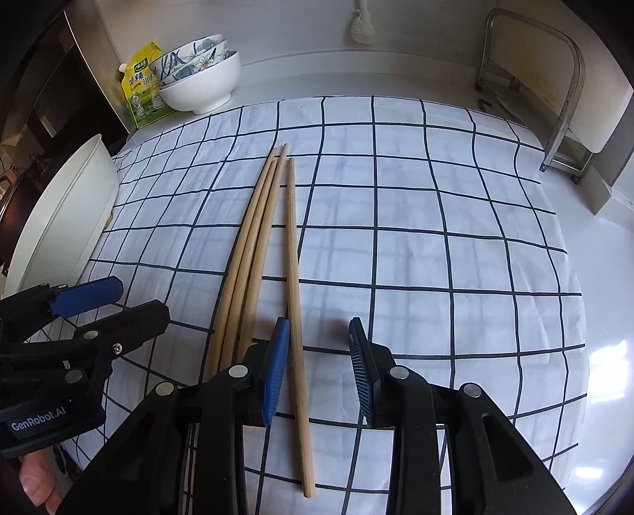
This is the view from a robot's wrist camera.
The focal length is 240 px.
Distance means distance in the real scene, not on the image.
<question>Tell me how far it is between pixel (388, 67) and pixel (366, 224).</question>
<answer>about 0.328 meters</answer>
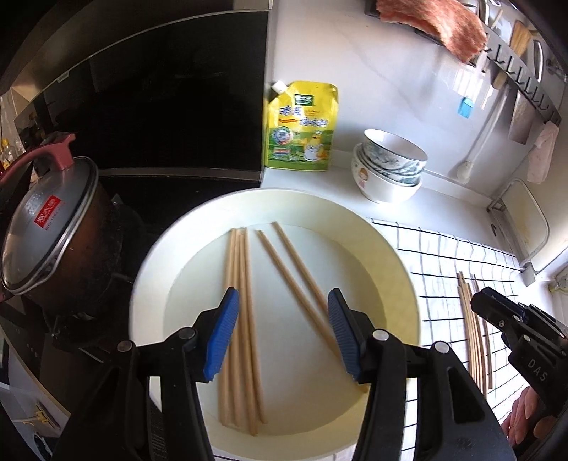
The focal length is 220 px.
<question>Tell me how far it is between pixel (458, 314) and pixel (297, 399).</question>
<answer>about 0.297 meters</answer>
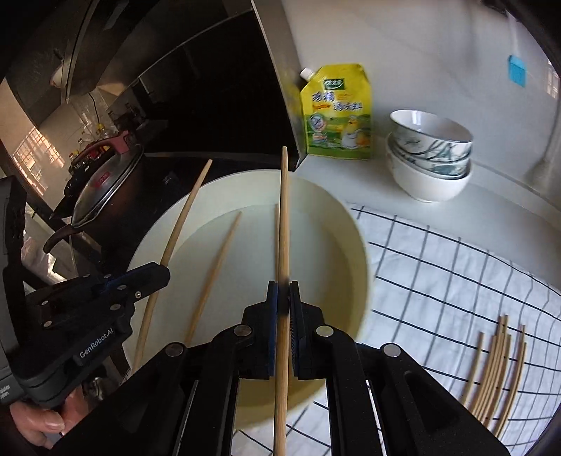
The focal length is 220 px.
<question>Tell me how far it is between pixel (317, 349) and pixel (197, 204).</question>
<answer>about 0.279 meters</answer>
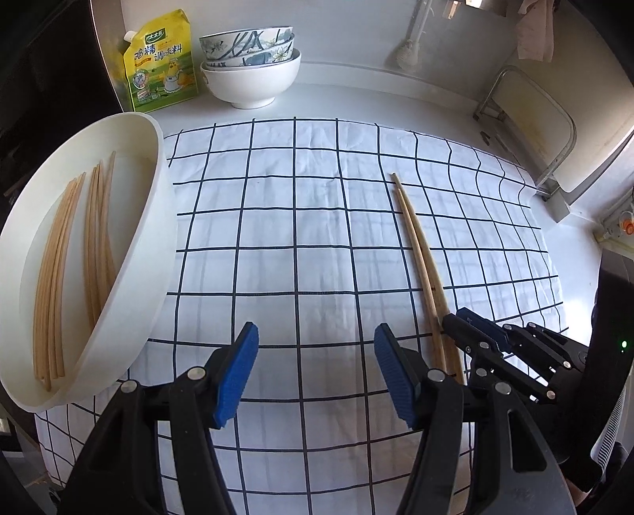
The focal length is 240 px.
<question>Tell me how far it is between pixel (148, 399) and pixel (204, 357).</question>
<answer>about 0.097 meters</answer>
